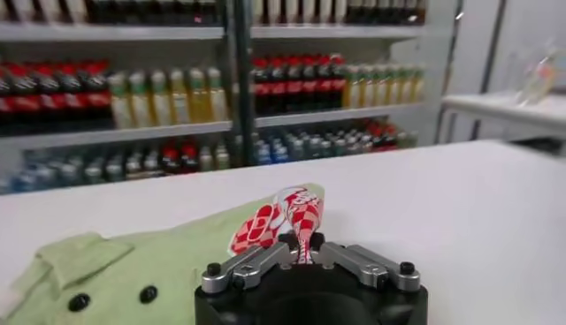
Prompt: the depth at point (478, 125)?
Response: 2.303 metres

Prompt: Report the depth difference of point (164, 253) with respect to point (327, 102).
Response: -1.012 metres

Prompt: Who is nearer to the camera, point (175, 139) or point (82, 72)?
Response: Point (82, 72)

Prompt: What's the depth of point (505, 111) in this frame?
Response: 1.032 metres

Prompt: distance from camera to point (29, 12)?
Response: 0.946 metres

